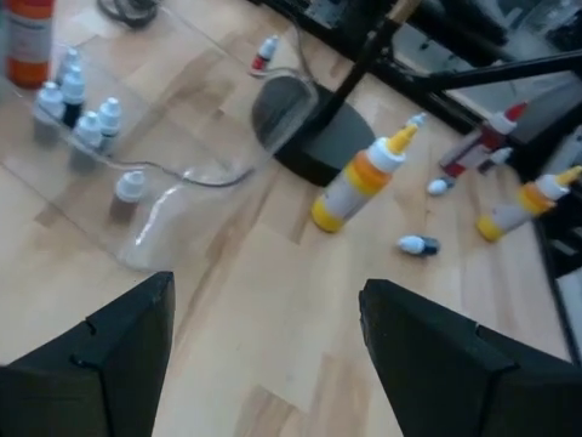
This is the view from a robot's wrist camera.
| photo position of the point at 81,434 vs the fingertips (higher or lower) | lower |
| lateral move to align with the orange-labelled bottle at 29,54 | 166 mm left |
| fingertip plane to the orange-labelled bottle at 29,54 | 221 mm |
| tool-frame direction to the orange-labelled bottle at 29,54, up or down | up |
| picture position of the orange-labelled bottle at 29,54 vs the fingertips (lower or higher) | higher |
